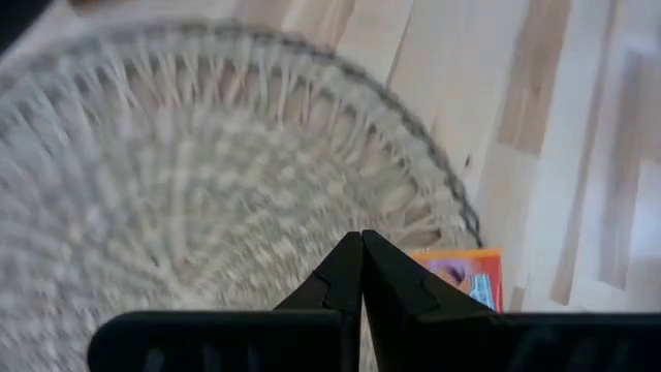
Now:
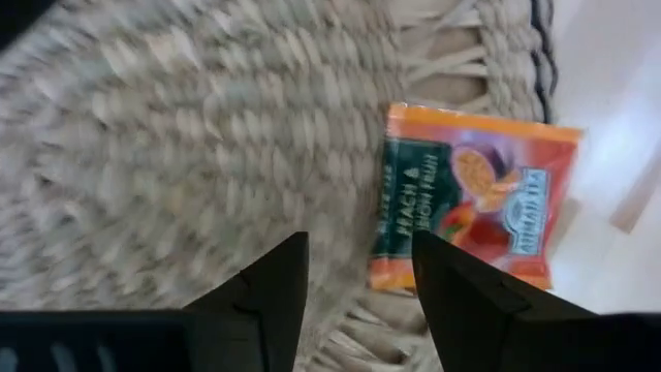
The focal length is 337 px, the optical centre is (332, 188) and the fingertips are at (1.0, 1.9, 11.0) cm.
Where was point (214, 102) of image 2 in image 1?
[303, 268]
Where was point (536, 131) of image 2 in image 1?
[474, 254]
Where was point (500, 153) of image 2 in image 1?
[455, 269]
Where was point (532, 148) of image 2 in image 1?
[474, 263]
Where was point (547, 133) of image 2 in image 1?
[481, 254]
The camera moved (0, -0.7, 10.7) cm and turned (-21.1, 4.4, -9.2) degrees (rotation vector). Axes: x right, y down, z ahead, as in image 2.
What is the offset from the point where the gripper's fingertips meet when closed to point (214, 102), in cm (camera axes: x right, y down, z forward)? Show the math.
Same point in image 1: (303, 268)
Lens distortion: small
With the camera's turn undone = (303, 268) rotated by (21.1, -4.4, 9.2) degrees = (275, 135)
Shift in x = 275 - 214 = 61 px
Pixels from centre = 275 - 332 = -57 px
Depth = (focal length * move right - pixels from centre * move ahead) / shift = (337 * 0 - (-57) * 10.7) / 61 = (0 - (-609.9)) / 61 = 609.9 / 61 = 10.0 cm
Right of the camera = (x - centre x) * depth / focal length = (214 - 332) * 10.0 / 337 = -3.5 cm
Down from the camera = (y - centre y) * depth / focal length = (102 - 188) * 10.0 / 337 = -2.6 cm
From the fingertips = (right, down, depth) - fingertips = (-3.5, -2.6, 10.0) - (1.0, 1.9, 11.0) = (-4.5, -4.5, -1.0) cm
If I closed now, would that point be between the fingertips? no
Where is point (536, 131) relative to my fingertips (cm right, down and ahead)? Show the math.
Same point in image 1: (474, 254)
Lens distortion: small
With the camera's turn undone = (474, 254) rotated by (21.1, -4.4, 9.2) degrees = (441, 148)
Shift in x = 441 - 536 = -95 px
Pixels from centre = 441 - 332 = 109 px
Depth = (focal length * move right - pixels from centre * move ahead) / shift = (337 * 0 - 109 * 10.7) / (-95) = (0 - 1166.3) / (-95) = -1166.3 / (-95) = 12.3 cm
Right of the camera = (x - centre x) * depth / focal length = (536 - 332) * 12.3 / 337 = 7.4 cm
Down from the camera = (y - centre y) * depth / focal length = (131 - 188) * 12.3 / 337 = -2.1 cm
From the fingertips = (right, down, depth) - fingertips = (7.4, -2.1, 12.3) - (1.0, 1.9, 11.0) = (6.4, -4.0, 1.3) cm
If I closed now, would that point be between the fingertips? no
